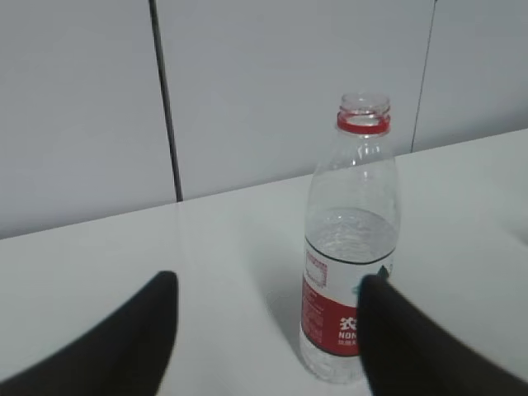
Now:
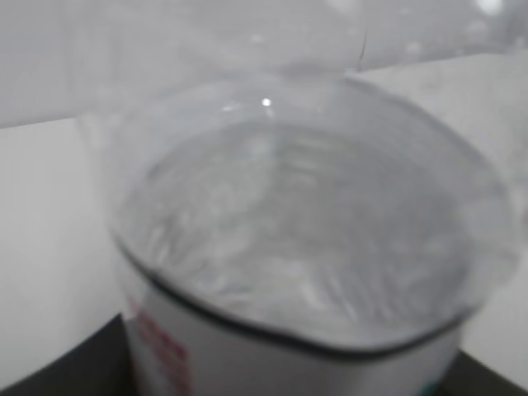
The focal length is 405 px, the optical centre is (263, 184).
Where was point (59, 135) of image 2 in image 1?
[226, 199]
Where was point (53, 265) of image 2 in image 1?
[242, 265]
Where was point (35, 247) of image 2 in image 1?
[233, 257]
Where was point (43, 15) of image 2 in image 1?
[221, 137]
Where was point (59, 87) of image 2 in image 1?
[225, 172]
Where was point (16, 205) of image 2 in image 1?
[218, 238]
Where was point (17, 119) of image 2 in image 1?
[204, 190]
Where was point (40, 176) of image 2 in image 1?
[224, 223]
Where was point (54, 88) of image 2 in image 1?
[222, 173]
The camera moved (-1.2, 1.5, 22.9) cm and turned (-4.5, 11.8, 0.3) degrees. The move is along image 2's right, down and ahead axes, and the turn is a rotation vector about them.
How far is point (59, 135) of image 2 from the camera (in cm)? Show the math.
In image 1: (226, 199)
Lens distortion: small
Corrected for the turn = (226, 199) rotated by (4.5, -11.8, -0.3) degrees = (139, 167)
Disparity in x = 139 - 59 = 80 px
Pixels from centre = 139 - 263 = -124 px
Depth = (focal length × move right - pixels from centre × move ahead) / disparity = (405 × (-1.2) - (-124) × 22.9) / 80 = (-486 - (-2839.6)) / 80 = 2353.6 / 80 = 29.4 cm
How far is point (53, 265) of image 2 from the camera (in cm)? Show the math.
In image 1: (242, 265)
Lens distortion: small
Corrected for the turn = (242, 265) rotated by (4.5, -11.8, -0.3) degrees = (157, 235)
Disparity in x = 157 - 53 = 104 px
Pixels from centre = 157 - 263 = -106 px
Depth = (focal length × move right - pixels from centre × move ahead) / disparity = (405 × (-1.2) - (-106) × 22.9) / 104 = (-486 - (-2427.4)) / 104 = 1941.4 / 104 = 18.7 cm
